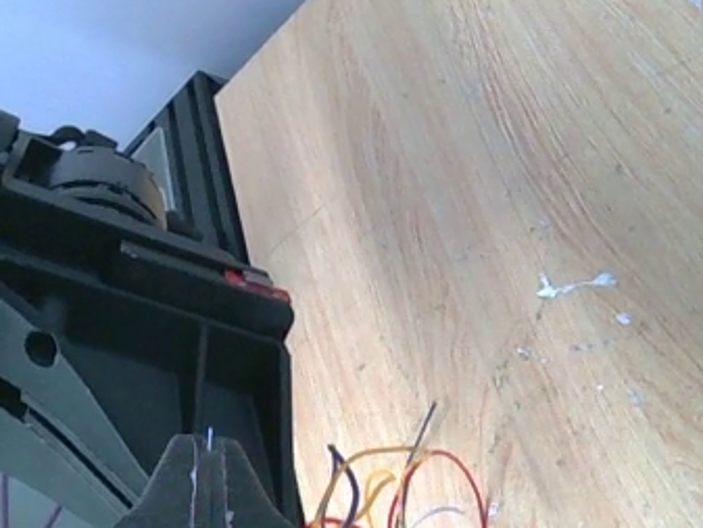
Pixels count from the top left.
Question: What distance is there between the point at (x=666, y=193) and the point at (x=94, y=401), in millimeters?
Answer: ~321 mm

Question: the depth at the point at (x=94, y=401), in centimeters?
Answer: The camera is 17.4 cm from the point at (x=94, y=401).

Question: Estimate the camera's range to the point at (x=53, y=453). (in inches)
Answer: I'd estimate 7.0 in.

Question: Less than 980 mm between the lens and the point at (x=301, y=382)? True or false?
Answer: True

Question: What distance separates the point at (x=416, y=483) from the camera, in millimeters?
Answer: 434 mm from the camera.

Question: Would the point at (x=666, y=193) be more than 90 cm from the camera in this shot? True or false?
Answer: False

